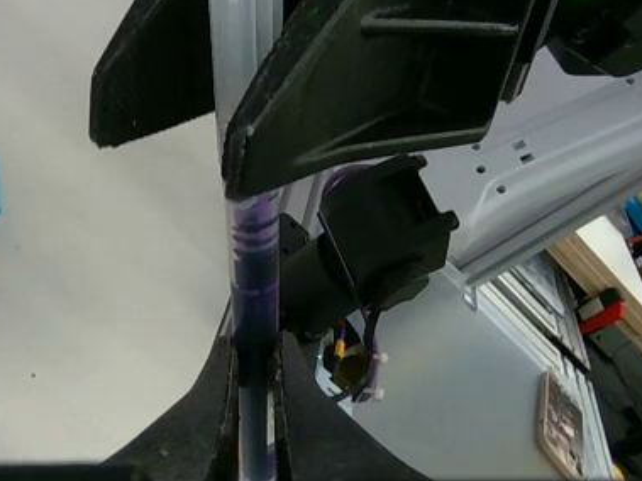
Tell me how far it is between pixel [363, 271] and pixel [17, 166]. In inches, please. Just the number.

9.0

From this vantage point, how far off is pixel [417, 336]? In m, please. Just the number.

0.672

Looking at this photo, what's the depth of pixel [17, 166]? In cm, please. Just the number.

40.1

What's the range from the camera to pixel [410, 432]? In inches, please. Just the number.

22.1

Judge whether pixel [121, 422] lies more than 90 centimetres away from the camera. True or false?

False.

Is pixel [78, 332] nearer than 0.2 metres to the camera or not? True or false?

False.

